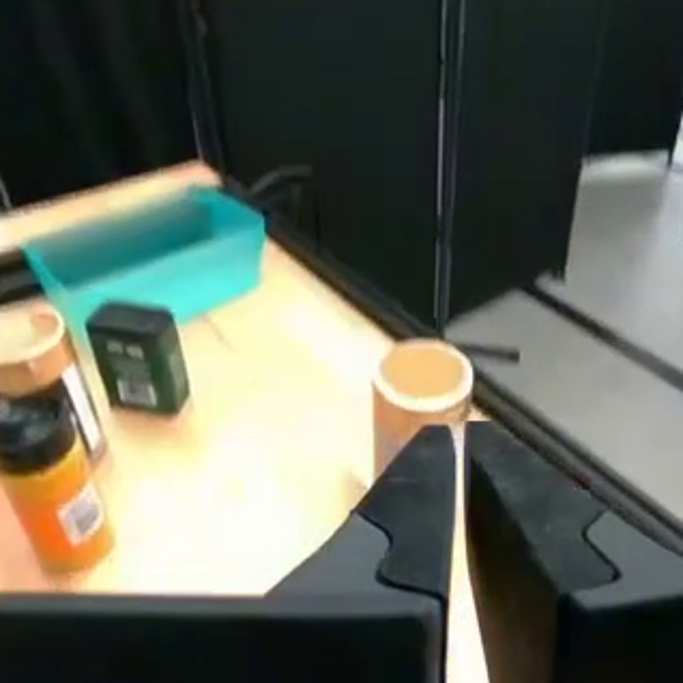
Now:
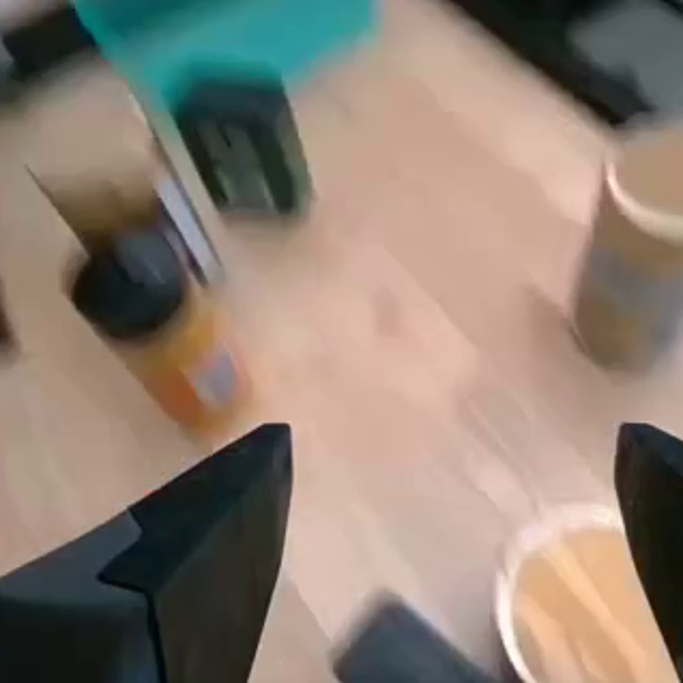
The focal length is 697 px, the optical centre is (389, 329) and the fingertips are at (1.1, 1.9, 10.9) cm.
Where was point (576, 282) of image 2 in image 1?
[374, 458]
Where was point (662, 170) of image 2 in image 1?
[408, 368]
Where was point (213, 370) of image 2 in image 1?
[82, 511]
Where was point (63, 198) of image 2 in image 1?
out of view
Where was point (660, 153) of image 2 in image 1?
[408, 358]
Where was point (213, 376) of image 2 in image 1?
[81, 516]
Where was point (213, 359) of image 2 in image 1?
[84, 503]
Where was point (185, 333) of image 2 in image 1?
[65, 479]
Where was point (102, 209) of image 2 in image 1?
[17, 384]
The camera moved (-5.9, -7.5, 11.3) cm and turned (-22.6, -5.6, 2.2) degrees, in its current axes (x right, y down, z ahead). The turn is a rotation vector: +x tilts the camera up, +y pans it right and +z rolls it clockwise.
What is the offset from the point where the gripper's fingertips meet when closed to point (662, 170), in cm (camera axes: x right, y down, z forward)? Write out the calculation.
Same point in image 1: (408, 368)
Lens distortion: small
Corrected for the turn = (408, 368) rotated by (22.6, 5.6, -2.2) degrees = (477, 80)
Shift in x = 477 - 662 = -185 px
Pixels from centre = 477 - 389 = 88 px
Depth = (focal length * move right - pixels from centre * move ahead) / shift = (697 * (-5.9) - 88 * 11.3) / (-185) = (-4112.3 - 994.4) / (-185) = -5106.7 / (-185) = 27.6 cm
Right of the camera = (x - centre x) * depth / focal length = (662 - 389) * 27.6 / 697 = 10.8 cm
Down from the camera = (y - centre y) * depth / focal length = (170 - 329) * 27.6 / 697 = -6.3 cm
From the fingertips = (right, down, depth) - fingertips = (10.8, -6.3, 27.6) - (1.1, 1.9, 10.9) = (9.7, -8.2, 16.7) cm
Would the fingertips close on that exact spot? no
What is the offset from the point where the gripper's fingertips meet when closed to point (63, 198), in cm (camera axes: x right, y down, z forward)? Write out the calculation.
Same point in image 1: out of view, so can't triangulate
Estimated depth ~ 30.4 cm
Right of the camera = (x - centre x) * depth / focal length = (63 - 389) * 30.4 / 697 = -14.2 cm
Down from the camera = (y - centre y) * depth / focal length = (198 - 329) * 30.4 / 697 = -5.7 cm
From the fingertips = (right, down, depth) - fingertips = (-14.2, -5.7, 30.4) - (1.1, 1.9, 10.9) = (-15.3, -7.6, 19.5) cm
Would the fingertips close on that exact spot? no
